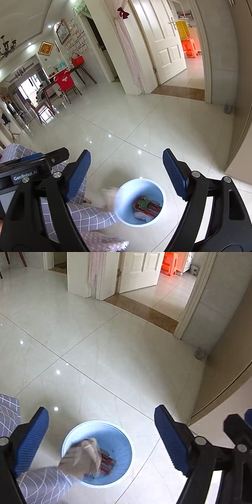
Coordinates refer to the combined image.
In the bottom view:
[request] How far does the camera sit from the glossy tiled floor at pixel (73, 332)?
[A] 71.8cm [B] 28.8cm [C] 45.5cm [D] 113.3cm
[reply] D
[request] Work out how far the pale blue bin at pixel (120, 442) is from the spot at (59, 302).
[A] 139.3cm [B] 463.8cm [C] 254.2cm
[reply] A
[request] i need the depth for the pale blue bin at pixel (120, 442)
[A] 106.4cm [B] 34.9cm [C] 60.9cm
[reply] C
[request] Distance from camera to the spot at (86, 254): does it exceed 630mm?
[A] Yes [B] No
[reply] A
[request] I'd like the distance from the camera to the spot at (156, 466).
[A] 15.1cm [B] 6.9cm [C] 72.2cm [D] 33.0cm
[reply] C
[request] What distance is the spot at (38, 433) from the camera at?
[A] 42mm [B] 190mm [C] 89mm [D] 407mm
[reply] C
